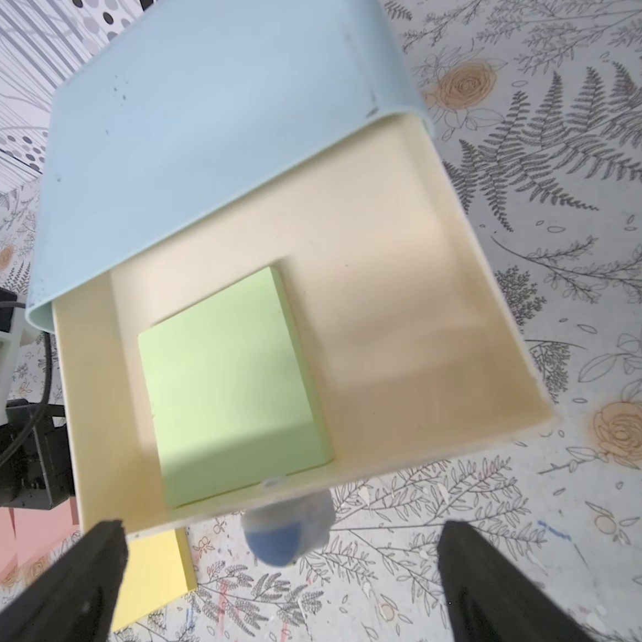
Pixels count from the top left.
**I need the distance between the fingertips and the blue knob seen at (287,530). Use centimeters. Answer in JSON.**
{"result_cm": 2.2}

